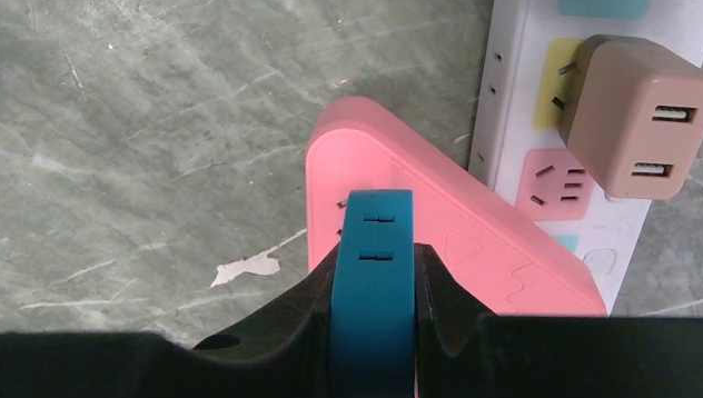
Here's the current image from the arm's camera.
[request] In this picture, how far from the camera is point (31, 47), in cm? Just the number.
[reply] 18
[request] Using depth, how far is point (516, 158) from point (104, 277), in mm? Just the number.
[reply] 188
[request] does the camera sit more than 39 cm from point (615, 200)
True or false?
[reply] false
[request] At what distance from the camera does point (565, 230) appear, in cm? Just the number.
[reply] 20
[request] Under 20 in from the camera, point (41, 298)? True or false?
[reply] true
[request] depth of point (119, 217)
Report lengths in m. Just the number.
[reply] 0.22
